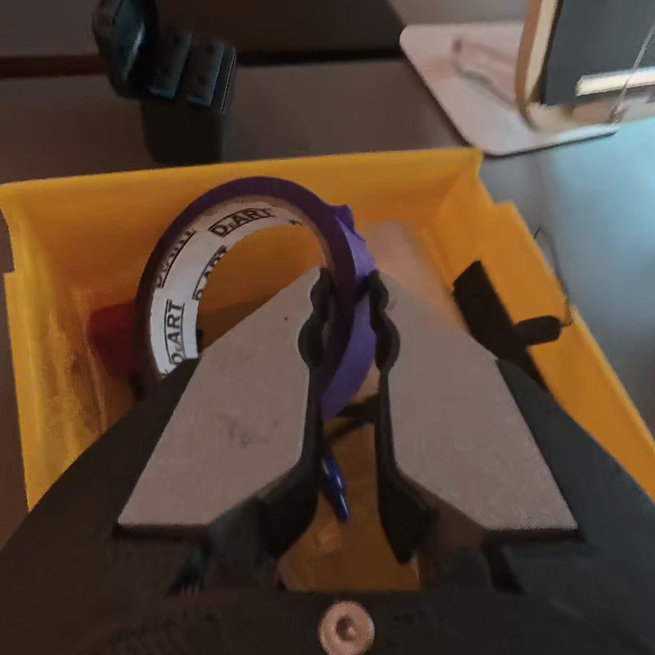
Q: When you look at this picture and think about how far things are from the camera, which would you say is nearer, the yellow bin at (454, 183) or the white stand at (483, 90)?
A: the yellow bin
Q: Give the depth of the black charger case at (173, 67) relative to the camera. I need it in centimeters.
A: roughly 27.1 centimeters
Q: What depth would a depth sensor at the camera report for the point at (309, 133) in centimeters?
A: roughly 35.0 centimeters
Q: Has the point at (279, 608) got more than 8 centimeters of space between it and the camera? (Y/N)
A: N
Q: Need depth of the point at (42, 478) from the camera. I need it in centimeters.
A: roughly 12.9 centimeters
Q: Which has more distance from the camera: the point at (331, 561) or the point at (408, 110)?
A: the point at (408, 110)
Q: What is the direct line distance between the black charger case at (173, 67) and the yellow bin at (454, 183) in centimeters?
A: roughly 18.0 centimeters
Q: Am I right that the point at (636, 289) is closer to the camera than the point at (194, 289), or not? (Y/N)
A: N
